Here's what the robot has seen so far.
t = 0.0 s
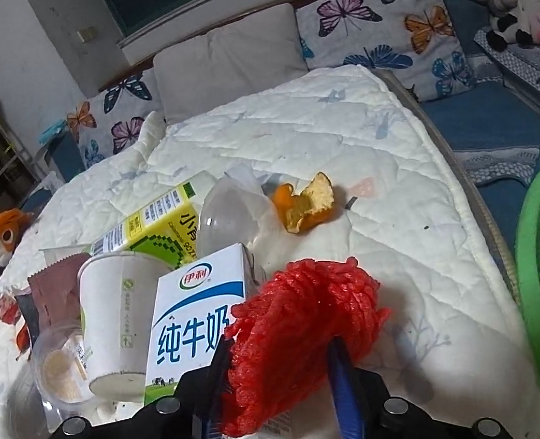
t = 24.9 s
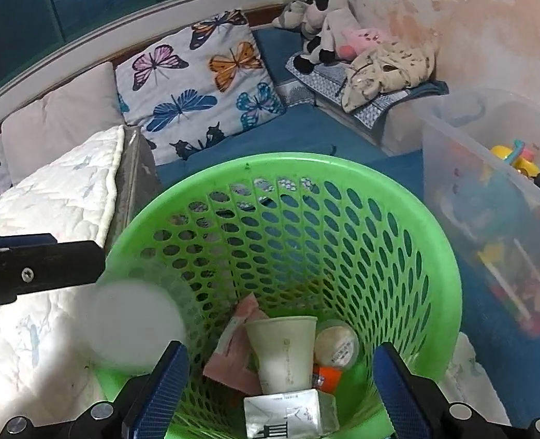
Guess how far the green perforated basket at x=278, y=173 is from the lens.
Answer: approx. 0.314 m
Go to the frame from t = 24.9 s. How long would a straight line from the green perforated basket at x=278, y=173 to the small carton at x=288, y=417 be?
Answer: approx. 0.223 m
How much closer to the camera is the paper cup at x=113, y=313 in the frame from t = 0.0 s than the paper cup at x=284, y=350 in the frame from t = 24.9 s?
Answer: 0.140 m
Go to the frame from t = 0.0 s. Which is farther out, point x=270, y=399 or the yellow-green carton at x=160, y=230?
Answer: the yellow-green carton at x=160, y=230
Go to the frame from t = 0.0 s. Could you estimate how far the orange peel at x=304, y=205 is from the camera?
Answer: approx. 0.235 m
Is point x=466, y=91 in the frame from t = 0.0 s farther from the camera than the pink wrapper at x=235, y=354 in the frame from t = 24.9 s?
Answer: yes
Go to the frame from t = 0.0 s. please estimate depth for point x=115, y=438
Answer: approx. 0.061 m
